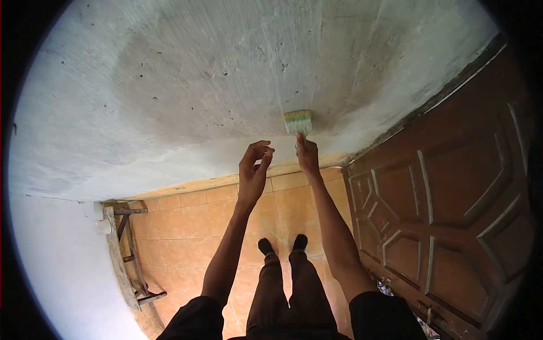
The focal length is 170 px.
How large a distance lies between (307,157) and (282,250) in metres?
1.077

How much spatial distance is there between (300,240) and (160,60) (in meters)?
1.420

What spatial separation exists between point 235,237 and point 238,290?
135.8cm

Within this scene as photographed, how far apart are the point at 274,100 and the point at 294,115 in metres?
0.087

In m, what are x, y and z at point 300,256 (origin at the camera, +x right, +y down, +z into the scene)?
(0.192, 0.607, 1.213)

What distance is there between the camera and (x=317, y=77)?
28.2 centimetres

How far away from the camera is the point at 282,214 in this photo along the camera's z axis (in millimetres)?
1403

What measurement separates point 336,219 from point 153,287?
225.8cm

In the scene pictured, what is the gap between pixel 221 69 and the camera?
0.753 ft

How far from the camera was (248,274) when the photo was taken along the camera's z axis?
52.70 inches

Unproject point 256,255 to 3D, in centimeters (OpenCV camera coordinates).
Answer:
(-15.8, 65.2, 134.2)

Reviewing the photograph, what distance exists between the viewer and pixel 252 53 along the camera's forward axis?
207 millimetres

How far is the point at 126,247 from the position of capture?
49.18 inches

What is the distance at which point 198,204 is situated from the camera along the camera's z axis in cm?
145.0

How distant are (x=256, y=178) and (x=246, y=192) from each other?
36mm

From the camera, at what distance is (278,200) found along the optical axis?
1426mm

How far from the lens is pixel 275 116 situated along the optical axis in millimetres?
425

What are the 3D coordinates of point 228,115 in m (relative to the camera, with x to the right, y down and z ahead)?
(-0.110, -0.142, 0.380)
